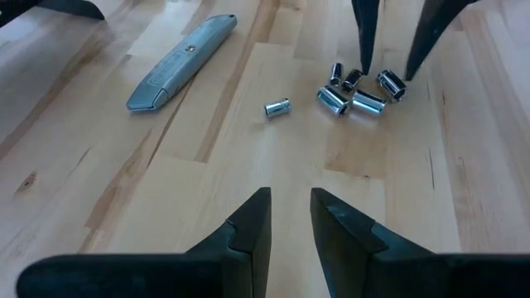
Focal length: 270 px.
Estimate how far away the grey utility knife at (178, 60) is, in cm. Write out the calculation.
Real span ≈ 3.1 cm
Opposite edges: (170, 52), (194, 74)
Apparent span = √((194 - 170)² + (74 - 52)²) = 33 px
Depth = focal length · real span / apparent span = 270 · 3.1 / 33 = 25.4 cm
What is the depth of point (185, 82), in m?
0.247
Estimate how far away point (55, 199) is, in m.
0.191
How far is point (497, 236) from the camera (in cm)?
17.0
